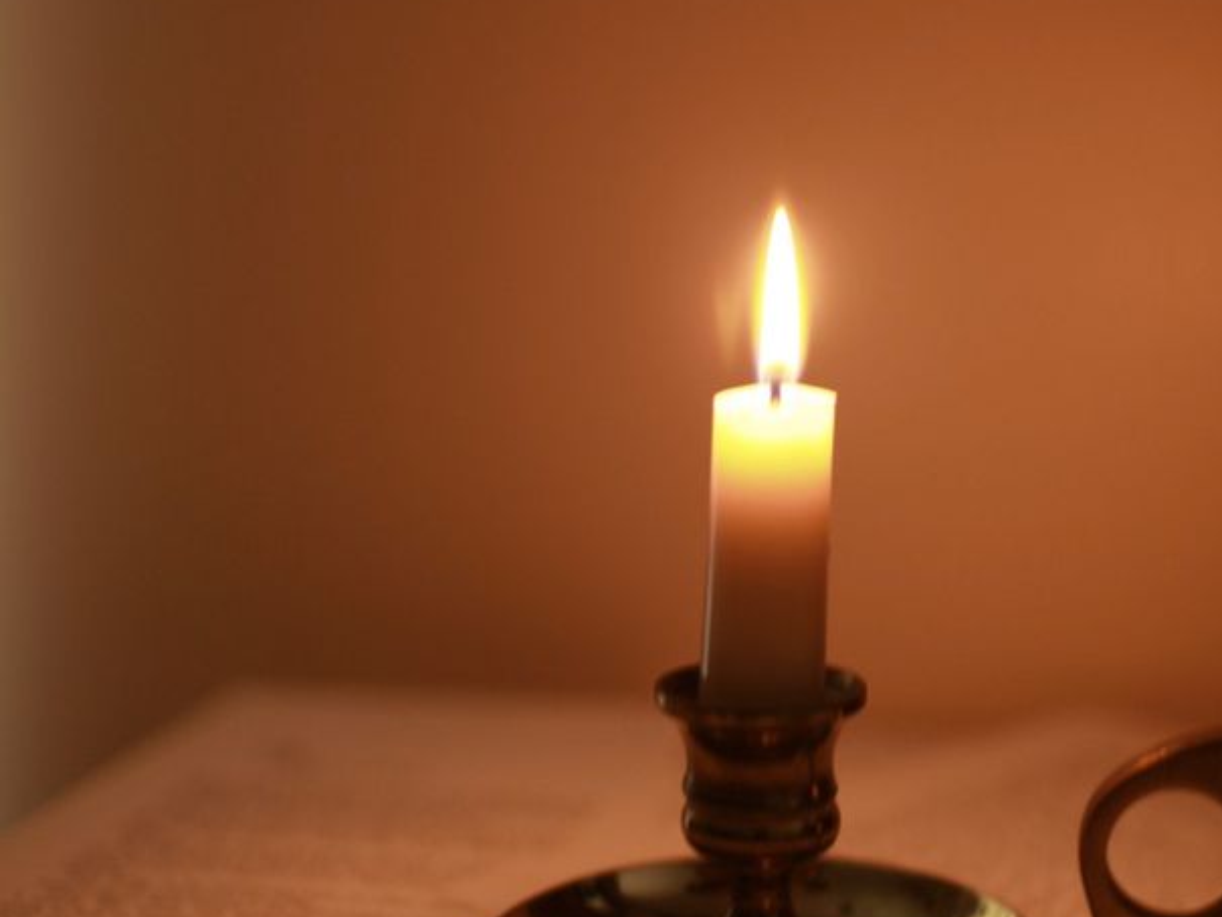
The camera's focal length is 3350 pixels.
<question>how far away is the point at x=774, y=481 from the camera in this shot
Report lengths in centimeters. Roughly is fine.</question>
<answer>~52 cm.</answer>
<question>In this image, is the candle flame over 80 cm away from the camera?</question>
<answer>No.</answer>
<question>depth of the point at x=746, y=443
Report lengths in centimeters. Roughly is fine.</question>
<answer>~52 cm.</answer>
<question>Depth of the point at x=714, y=808 from the viewer? Report lengths in centimeters. Roughly is fine.</question>
<answer>~52 cm.</answer>
<question>What's the straight distance from the point at x=746, y=443 over to the candle flame located at x=782, y=308? Report lengths in centimeters. Roughly is fine.</question>
<answer>~3 cm.</answer>
